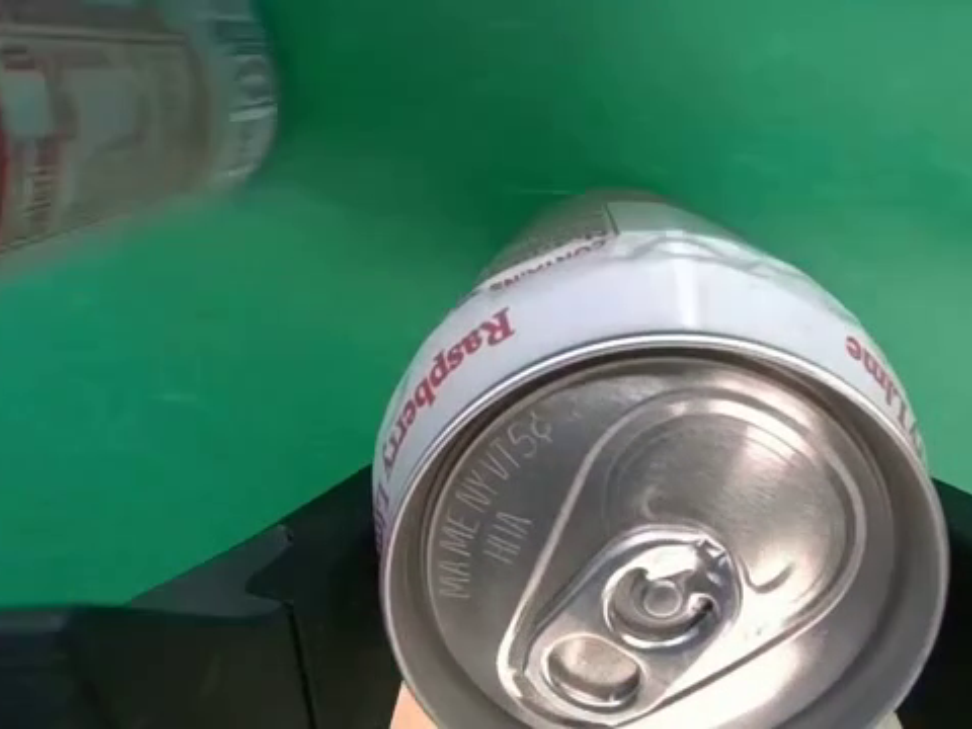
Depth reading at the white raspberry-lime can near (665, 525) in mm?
70 mm
